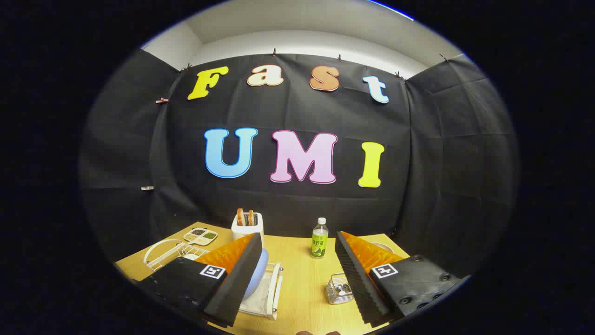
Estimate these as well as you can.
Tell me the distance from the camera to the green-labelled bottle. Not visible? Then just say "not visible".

Around 50.3 centimetres

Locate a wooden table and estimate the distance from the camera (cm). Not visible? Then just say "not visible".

(301, 284), 36.5 centimetres

